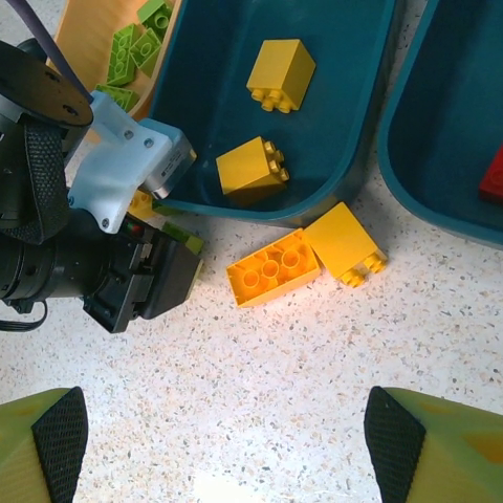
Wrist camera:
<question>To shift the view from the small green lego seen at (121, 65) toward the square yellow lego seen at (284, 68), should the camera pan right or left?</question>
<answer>right</answer>
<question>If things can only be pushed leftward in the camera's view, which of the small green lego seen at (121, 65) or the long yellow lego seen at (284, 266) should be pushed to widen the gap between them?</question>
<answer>the small green lego</answer>
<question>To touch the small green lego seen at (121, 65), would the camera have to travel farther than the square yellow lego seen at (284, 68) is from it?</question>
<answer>yes</answer>
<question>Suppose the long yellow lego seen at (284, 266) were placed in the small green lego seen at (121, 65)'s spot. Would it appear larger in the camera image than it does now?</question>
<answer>no</answer>
